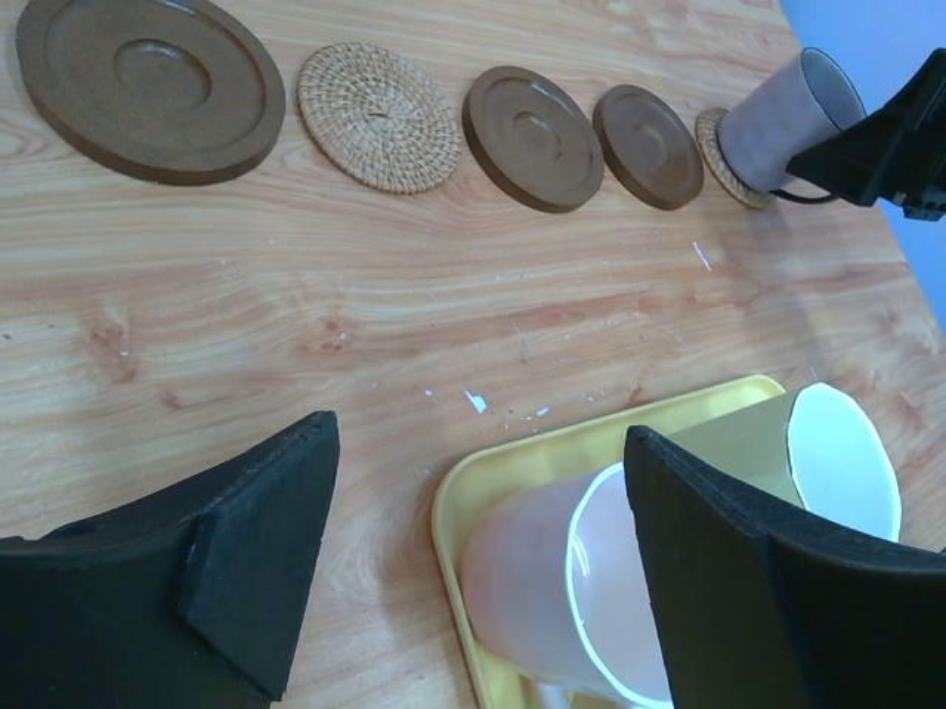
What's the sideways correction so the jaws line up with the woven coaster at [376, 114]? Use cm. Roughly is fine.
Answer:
Left: 7 cm.
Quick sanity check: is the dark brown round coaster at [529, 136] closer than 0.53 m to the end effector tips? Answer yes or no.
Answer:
Yes.
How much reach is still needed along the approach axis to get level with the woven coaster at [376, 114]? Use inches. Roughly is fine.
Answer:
9 in.
